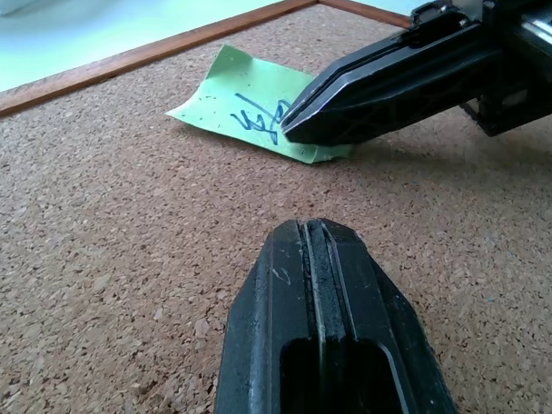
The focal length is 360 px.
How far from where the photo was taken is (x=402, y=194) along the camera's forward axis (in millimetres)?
133

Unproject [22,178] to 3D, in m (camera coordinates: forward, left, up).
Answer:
(0.130, 0.094, 0.011)

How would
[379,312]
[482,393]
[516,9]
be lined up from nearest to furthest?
[379,312], [482,393], [516,9]

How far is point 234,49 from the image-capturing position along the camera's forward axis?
176 millimetres

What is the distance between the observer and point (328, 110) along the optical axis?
0.426 ft

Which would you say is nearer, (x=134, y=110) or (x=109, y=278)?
(x=109, y=278)

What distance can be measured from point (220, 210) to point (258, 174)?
0.023 m

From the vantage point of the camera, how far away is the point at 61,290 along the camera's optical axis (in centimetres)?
9.9

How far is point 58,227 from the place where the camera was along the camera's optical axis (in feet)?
0.378

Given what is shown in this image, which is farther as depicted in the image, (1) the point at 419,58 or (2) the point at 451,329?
(1) the point at 419,58

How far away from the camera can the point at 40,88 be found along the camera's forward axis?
17.4cm

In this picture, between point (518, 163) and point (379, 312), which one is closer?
point (379, 312)

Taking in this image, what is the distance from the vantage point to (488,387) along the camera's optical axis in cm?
8.6

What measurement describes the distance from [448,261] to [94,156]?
135 millimetres

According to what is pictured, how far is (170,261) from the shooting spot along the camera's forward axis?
4.25 inches

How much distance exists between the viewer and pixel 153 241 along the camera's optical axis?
0.371 feet

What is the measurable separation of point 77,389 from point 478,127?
0.185m

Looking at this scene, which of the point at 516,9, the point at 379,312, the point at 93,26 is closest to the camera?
the point at 379,312

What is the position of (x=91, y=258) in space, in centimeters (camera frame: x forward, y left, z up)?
(10.7, 5.6, -1.6)

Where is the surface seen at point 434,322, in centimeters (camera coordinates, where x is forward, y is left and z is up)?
(9.8, -4.3, -3.2)

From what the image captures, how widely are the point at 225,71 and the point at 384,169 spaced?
0.091 metres

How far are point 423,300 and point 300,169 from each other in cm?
6.6

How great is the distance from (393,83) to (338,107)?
2.1cm
